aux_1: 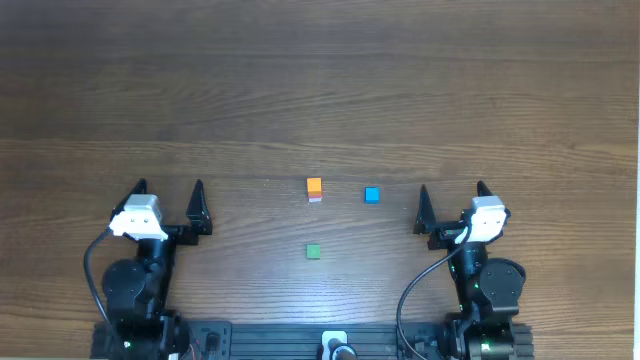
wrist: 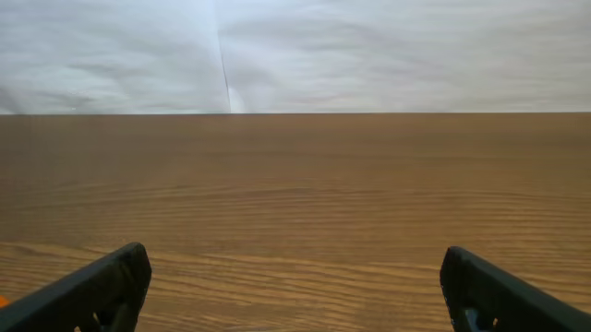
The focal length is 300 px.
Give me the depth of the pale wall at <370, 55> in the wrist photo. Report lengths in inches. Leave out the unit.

22.0

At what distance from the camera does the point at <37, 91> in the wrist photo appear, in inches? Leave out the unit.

27.0

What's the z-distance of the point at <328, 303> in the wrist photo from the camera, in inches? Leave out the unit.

10.7

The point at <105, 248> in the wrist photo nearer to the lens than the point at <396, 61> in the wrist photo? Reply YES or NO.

YES

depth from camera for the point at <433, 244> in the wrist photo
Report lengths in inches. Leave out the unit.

12.7

